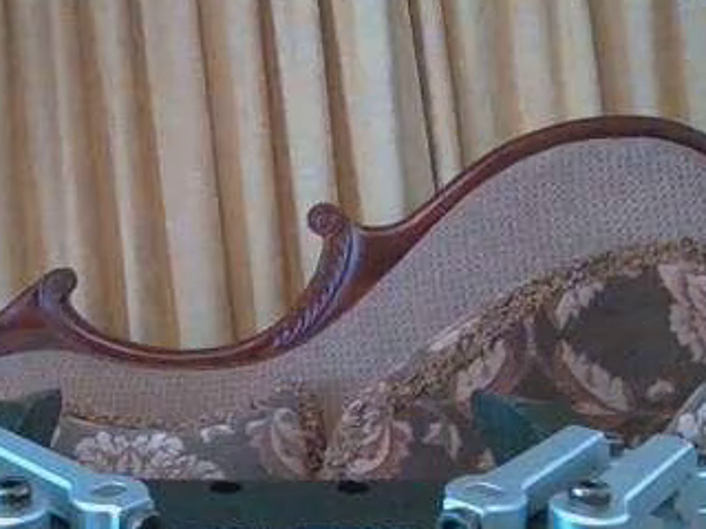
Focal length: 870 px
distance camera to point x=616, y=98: 2.17 meters.
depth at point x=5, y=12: 2.20 meters.
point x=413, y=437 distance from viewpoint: 1.39 meters.
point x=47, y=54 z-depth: 2.20 meters.
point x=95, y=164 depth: 2.22 meters.
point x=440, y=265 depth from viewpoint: 1.65 meters.
